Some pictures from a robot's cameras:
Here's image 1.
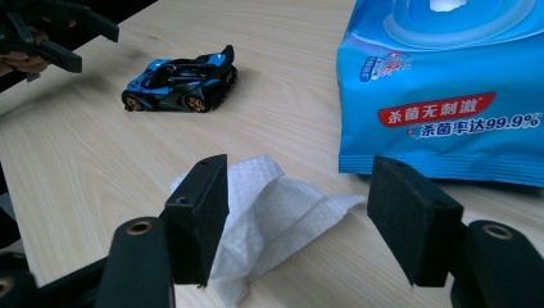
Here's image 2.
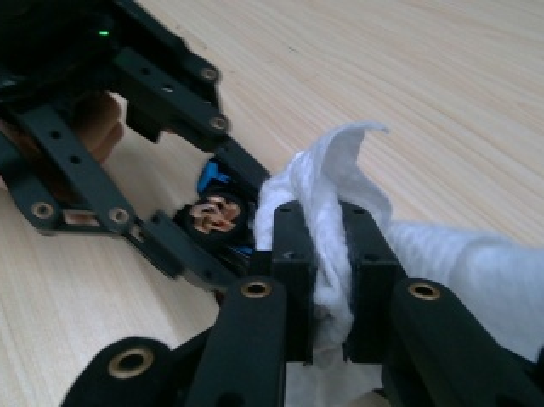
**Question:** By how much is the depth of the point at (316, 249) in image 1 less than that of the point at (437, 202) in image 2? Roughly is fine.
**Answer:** 52 mm.

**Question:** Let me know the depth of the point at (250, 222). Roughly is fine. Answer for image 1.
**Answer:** About 123 mm.

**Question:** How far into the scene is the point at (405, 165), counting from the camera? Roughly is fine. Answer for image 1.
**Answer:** About 88 mm.

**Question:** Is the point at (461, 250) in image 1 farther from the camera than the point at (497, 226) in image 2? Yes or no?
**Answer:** No.

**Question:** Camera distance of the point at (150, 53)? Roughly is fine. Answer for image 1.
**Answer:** About 421 mm.

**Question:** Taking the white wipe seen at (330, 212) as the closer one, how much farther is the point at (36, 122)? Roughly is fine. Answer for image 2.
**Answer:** About 34 mm.

